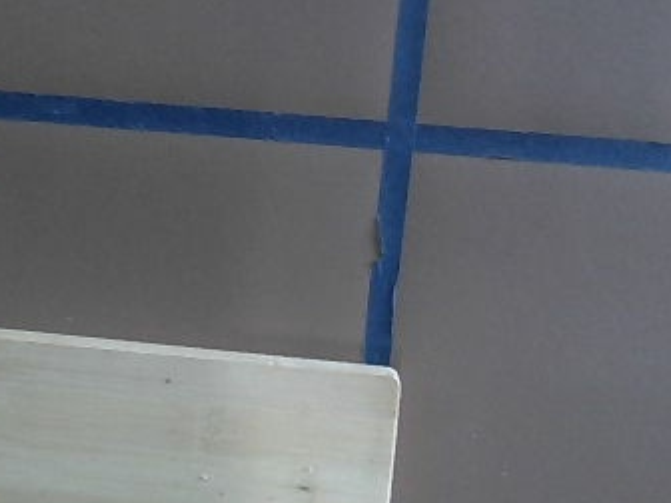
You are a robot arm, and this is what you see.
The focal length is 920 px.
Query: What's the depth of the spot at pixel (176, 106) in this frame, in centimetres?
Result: 32.6
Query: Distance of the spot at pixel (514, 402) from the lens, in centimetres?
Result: 33.0
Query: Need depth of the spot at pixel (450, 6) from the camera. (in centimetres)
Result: 32.2
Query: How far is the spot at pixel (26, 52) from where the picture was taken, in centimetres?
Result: 32.6
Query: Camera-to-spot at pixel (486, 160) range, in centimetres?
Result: 32.5
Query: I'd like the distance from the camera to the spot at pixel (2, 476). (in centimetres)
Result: 31.8
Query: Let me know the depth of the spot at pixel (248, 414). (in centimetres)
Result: 31.6
